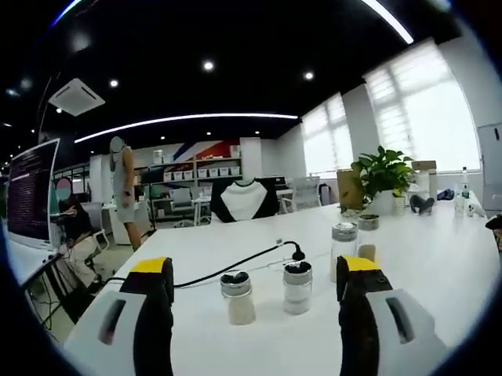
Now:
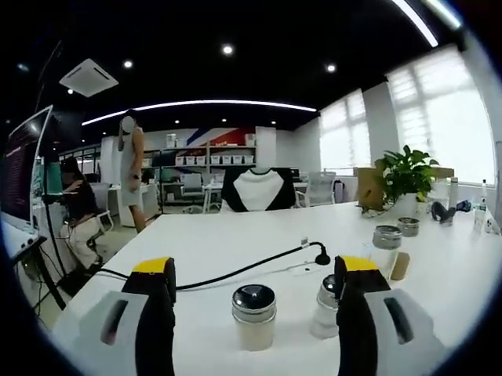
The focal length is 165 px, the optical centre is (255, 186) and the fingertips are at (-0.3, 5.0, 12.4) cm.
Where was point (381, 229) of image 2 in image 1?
[340, 226]
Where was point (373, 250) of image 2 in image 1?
[335, 244]
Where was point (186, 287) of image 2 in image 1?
[182, 285]
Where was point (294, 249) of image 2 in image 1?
[271, 248]
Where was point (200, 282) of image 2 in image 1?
[194, 280]
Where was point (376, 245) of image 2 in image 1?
[336, 239]
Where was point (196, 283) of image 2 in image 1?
[191, 281]
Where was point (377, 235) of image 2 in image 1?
[335, 231]
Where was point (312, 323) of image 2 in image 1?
[284, 302]
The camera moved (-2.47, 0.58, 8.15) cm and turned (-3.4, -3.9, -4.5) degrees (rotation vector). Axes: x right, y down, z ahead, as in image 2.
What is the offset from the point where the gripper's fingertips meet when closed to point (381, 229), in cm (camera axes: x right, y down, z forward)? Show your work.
Same point in image 1: (340, 226)
Lens distortion: too large to triangulate
Depth by eye ≈ 20.2 cm
Right of the camera ≈ 20.3 cm
Down from the camera ≈ 7.0 cm
Offset = (right, down, depth) - fingertips = (20.3, 7.0, 20.2) - (-0.3, 5.0, 12.4) = (20.6, 2.0, 7.8) cm
Between the fingers? no
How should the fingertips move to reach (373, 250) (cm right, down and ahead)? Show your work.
Same point in image 1: (335, 244)
Lens distortion: too large to triangulate
Depth by eye ≈ 19.9 cm
Right of the camera ≈ 18.8 cm
Down from the camera ≈ 10.2 cm
Offset = (right, down, depth) - fingertips = (18.8, 10.2, 19.9) - (-0.3, 5.0, 12.4) = (19.1, 5.2, 7.5) cm
Between the fingers? no
